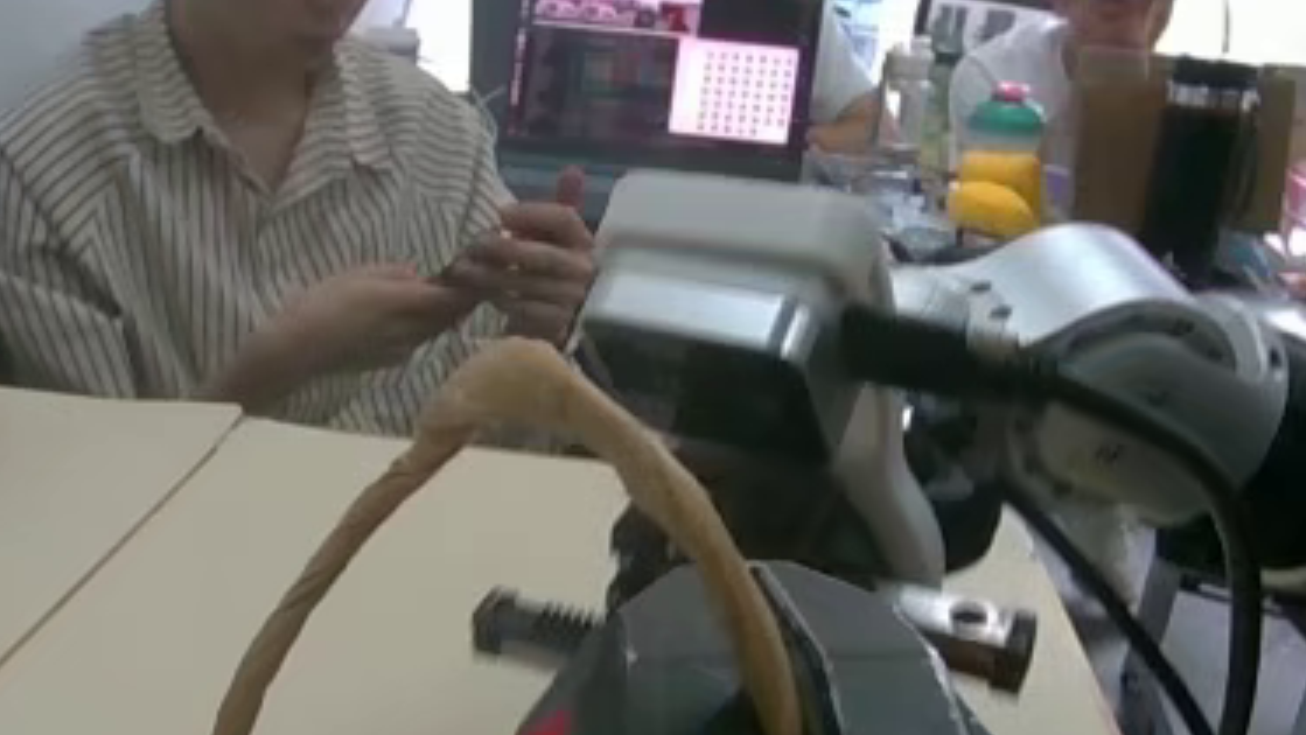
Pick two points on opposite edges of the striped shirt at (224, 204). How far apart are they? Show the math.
True span ≈ 22.7 cm
Endpoints: (122, 19), (281, 307)
Apparent span = √((281 - 122)² + (307 - 19)²) = 329 px
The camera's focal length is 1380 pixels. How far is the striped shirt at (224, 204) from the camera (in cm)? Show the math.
Depth = focal length · true span / apparent span = 1380 · 22.7 / 329 = 95.2 cm
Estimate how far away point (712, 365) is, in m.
0.221
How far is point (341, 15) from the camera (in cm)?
92.6
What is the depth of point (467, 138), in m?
1.057
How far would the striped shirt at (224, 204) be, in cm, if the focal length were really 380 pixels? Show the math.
Depth = focal length · true span / apparent span = 380 · 22.7 / 329 = 26.2 cm
